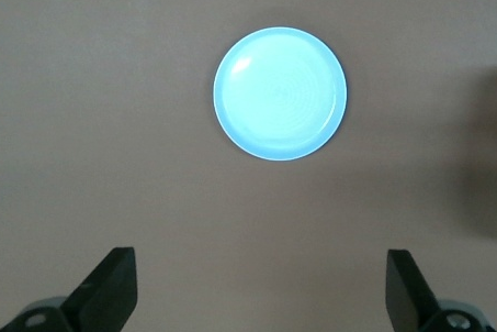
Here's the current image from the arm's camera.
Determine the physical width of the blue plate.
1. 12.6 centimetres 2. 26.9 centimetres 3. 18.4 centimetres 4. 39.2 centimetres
3. 18.4 centimetres
